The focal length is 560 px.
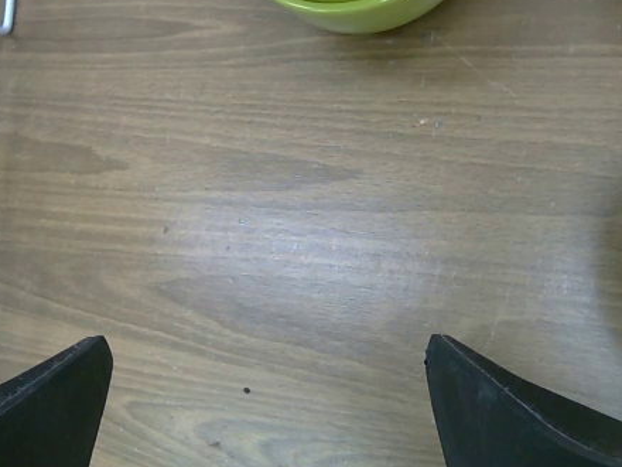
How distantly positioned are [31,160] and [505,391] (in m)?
0.32

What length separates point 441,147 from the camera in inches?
9.93

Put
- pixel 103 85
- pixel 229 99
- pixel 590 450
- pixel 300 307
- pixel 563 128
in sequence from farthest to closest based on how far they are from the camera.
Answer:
pixel 103 85
pixel 229 99
pixel 300 307
pixel 563 128
pixel 590 450

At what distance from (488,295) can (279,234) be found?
0.331 ft

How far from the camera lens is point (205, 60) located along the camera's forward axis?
0.997 ft

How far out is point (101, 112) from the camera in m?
0.32

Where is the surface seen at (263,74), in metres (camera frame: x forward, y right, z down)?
(0.290, -0.024, -0.081)

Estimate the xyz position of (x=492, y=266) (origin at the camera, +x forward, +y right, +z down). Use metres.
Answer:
(0.236, 0.076, 0.014)

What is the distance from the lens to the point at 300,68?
0.28 metres

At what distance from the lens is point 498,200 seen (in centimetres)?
24.0

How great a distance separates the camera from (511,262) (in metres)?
0.23

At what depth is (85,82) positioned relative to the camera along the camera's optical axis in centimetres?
33.1

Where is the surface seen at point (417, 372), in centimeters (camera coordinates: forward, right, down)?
(23.9, 4.6, 6.1)

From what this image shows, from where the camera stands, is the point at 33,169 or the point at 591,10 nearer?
the point at 591,10

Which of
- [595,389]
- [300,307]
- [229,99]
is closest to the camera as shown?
[595,389]

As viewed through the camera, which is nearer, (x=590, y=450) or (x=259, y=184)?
(x=590, y=450)

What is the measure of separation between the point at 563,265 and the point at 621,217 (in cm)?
2.8

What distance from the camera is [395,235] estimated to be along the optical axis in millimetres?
253

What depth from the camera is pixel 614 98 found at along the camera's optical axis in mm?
232

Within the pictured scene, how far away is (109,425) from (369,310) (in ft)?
0.51

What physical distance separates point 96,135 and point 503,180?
0.22 m

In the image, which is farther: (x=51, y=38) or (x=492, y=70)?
(x=51, y=38)

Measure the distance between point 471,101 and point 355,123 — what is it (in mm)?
53
